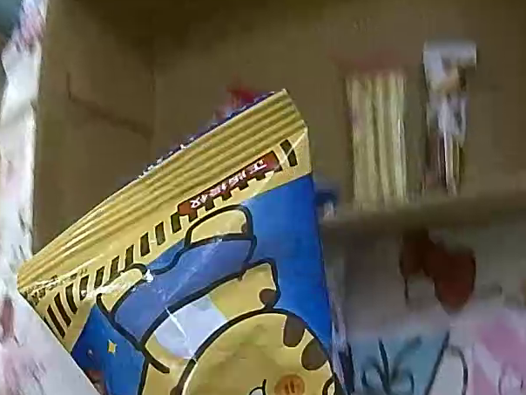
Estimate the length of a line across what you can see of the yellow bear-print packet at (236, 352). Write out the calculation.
Real span ~ 4.7 cm
Endpoints: (86, 374), (330, 339)
Apparent span = sqrt((330 - 86)**2 + (374 - 339)**2) = 246 px
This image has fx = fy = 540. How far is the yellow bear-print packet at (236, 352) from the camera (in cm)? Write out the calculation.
Distance from the camera = focal length * real span / apparent span = 540 * 4.7 / 246 = 10.3 cm
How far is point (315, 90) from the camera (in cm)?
29.9
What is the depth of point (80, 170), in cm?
30.0
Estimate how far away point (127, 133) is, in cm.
34.0
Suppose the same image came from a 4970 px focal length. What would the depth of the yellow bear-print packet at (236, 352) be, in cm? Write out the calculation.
Distance from the camera = focal length * real span / apparent span = 4970 * 4.7 / 246 = 95.0 cm
